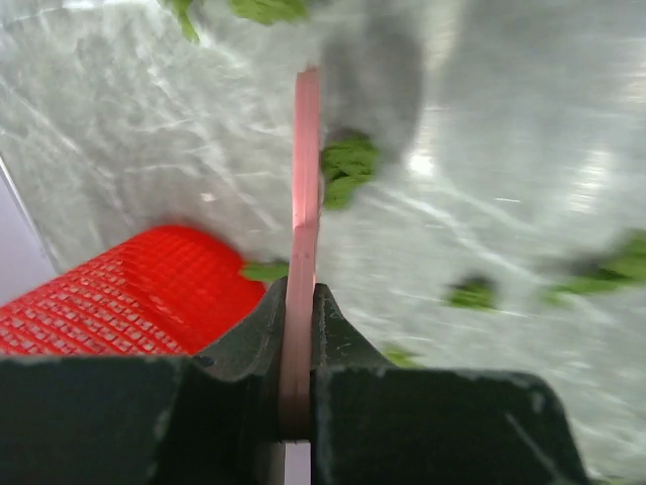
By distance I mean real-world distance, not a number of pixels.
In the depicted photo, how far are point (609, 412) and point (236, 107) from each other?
364 mm

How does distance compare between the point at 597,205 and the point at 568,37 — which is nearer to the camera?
the point at 568,37

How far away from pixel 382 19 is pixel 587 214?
0.162 metres

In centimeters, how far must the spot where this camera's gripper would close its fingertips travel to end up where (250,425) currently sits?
9.2

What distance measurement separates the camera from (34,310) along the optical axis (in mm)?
256

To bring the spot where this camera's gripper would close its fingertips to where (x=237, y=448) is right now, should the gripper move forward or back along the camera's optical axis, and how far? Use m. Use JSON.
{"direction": "back", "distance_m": 0.095}

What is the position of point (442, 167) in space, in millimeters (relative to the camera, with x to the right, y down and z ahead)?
(76, -49, 247)

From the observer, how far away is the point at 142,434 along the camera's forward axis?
3.2 centimetres

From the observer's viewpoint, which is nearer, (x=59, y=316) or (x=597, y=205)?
(x=597, y=205)

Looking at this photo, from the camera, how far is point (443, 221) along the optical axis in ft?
0.877

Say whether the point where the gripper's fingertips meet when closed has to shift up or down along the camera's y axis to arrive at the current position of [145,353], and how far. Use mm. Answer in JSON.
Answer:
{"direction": "down", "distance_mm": 54}

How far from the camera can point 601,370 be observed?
0.285 metres

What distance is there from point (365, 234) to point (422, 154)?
0.254 feet

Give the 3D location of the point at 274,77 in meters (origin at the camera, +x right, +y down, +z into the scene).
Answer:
(-0.031, -0.109, 0.257)

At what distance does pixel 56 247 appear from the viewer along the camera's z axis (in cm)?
49.7

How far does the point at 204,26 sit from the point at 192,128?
0.251 feet

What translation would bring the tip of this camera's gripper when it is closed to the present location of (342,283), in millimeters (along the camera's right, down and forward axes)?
(24, 15, 187)

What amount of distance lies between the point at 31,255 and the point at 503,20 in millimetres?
597

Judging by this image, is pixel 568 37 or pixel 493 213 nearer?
pixel 568 37

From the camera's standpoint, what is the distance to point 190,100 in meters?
0.293

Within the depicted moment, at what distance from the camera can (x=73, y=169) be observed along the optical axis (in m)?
0.393

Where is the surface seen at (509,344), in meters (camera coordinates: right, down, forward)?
(0.145, 0.076, 0.303)

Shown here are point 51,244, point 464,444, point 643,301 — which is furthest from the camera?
point 51,244

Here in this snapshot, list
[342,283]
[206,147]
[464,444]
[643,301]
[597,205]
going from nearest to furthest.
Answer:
[464,444], [597,205], [643,301], [206,147], [342,283]

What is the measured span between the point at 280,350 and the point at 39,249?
0.564m

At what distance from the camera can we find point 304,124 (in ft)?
0.521

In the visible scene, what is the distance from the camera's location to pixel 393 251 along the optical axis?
297 mm
